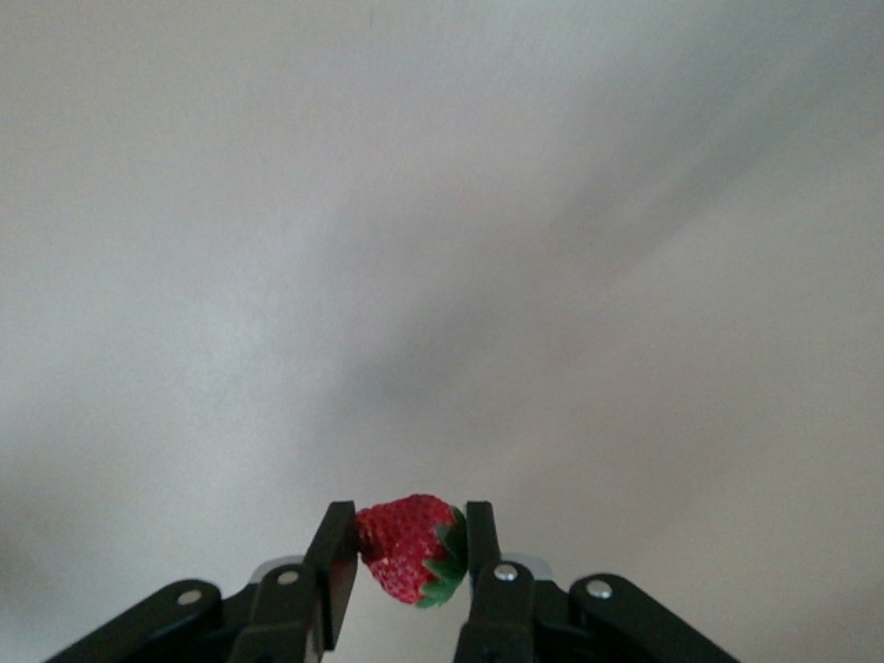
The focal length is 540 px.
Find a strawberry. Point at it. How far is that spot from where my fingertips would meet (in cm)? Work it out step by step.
Where the fingertips would meet: pixel (410, 528), depth ≈ 16.4 cm
Strawberry: pixel (412, 537), depth ≈ 15.2 cm
Ahead = object depth - fingertip depth = 15.2 - 16.4 = -1.2 cm
Right of the fingertips ≈ 0.1 cm
Down from the fingertips ≈ -0.2 cm
Straight-line distance = √(ahead² + right² + down²) = √((-1.2)² + 0.1² + (-0.2)²) = 1.2 cm
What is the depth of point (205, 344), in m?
0.32
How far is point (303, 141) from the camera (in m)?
0.26
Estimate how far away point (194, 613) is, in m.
0.10
